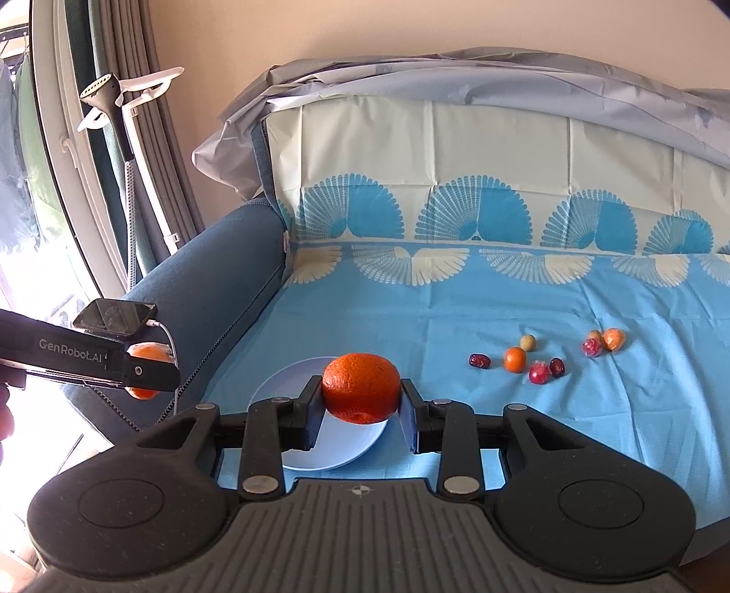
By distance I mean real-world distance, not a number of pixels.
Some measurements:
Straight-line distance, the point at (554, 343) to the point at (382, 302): 315mm.
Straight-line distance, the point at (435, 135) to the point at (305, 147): 291mm.
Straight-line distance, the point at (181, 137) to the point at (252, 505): 1222mm.
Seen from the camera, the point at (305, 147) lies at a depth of 716mm.
